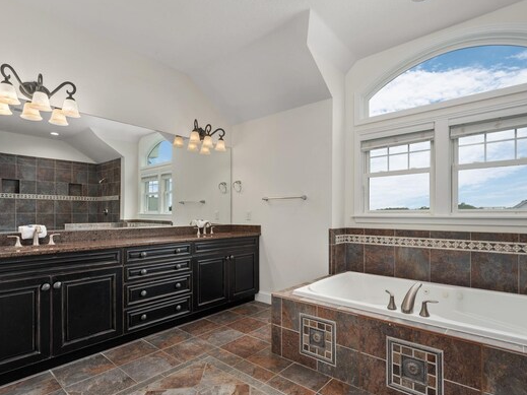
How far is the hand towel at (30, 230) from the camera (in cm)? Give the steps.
Edge pixels: (18, 232), (47, 229)
Actual span ≈ 23.1 cm
Span in the image = √((47 - 18)² + (232 - 229)²) = 29 px
Focal length ≈ 290 px
Distance from the camera = focal length · actual span / span in the image = 290 · 23.1 / 29 = 231.0 cm
